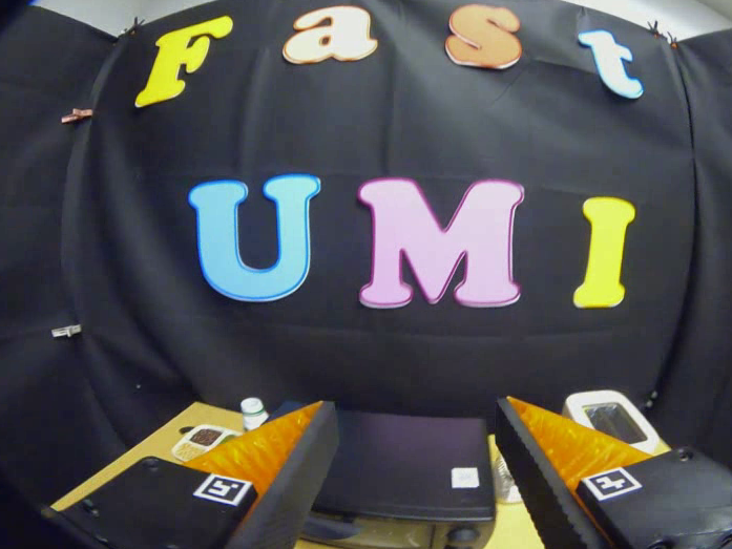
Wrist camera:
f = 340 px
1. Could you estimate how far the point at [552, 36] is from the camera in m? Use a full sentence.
The distance between the lens and the point at [552, 36] is 0.616 metres.
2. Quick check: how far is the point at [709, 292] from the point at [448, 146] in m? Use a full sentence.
Between the point at [709, 292] and the point at [448, 146], the distance is 0.884 metres.
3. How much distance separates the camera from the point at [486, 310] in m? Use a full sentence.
The point at [486, 310] lies at roughly 0.766 metres from the camera.
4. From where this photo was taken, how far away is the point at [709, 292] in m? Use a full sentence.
From where the picture was taken, the point at [709, 292] is about 0.606 metres away.
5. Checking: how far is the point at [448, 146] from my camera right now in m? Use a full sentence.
The point at [448, 146] is at a depth of 0.711 metres.
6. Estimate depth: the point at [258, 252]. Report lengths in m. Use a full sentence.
Measured from the camera, the point at [258, 252] is 0.797 metres away.
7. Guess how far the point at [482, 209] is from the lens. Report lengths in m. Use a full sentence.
The distance from the camera to the point at [482, 209] comes out to 0.725 metres.
